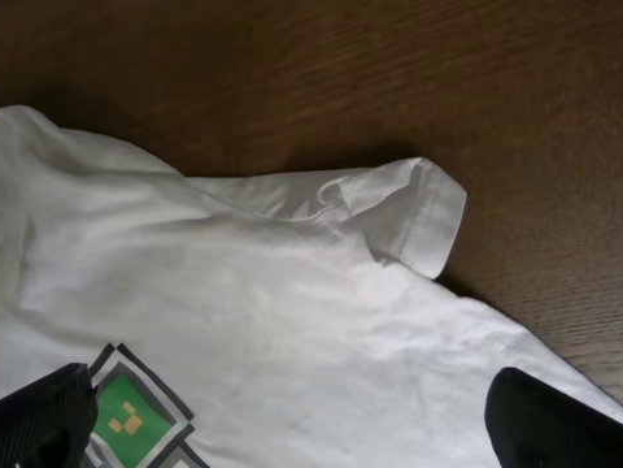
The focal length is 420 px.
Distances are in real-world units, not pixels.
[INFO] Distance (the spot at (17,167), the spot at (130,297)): 5 in
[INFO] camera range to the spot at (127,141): 10 in
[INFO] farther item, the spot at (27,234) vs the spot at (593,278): the spot at (27,234)
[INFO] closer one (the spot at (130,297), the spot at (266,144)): the spot at (266,144)
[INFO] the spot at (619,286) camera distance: 8 in
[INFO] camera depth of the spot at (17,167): 11 in
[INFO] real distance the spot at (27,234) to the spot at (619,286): 14 in
